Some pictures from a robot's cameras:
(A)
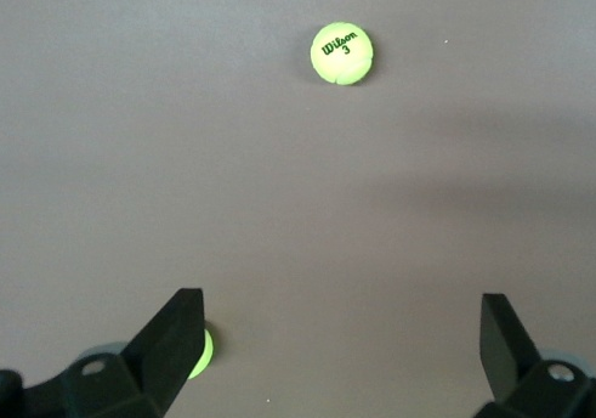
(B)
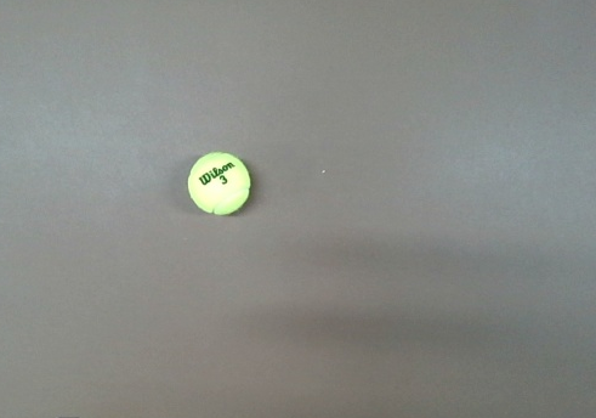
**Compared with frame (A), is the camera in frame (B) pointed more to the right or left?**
right

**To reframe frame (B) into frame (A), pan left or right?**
left

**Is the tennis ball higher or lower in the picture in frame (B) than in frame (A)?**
lower

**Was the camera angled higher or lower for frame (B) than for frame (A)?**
higher

